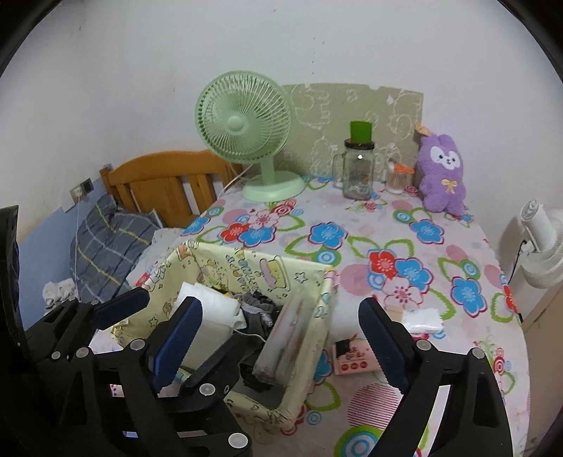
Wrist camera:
Q1. The small white packet seen at (422, 322) is how far from the camera?
1) 21.9cm 2) 13.6cm 3) 35.2cm
A1. 1

Q2. How far back from the lens is the pink card seen at (352, 362)?
1) 20.8cm 2) 9.8cm
A2. 1

Q3. How far is the pink card seen at (352, 362) from the small white packet seen at (422, 322)?
1) 10.6cm 2) 7.6cm 3) 5.4cm
A3. 1

Q4. Compute the depth of point (185, 271) in camera coordinates.
1) 13.0cm 2) 26.9cm 3) 18.7cm 4) 38.6cm
A4. 2

Q5. Under 30cm from the camera, point (347, 349)?
1) Yes 2) No
A5. 1

Q6. Determine the distance from point (208, 294) to point (185, 271).
1) 4.1cm 2) 7.6cm
A6. 2

Q7. Camera-to-point (316, 244) range?
1) 21.2cm 2) 38.9cm
A7. 2

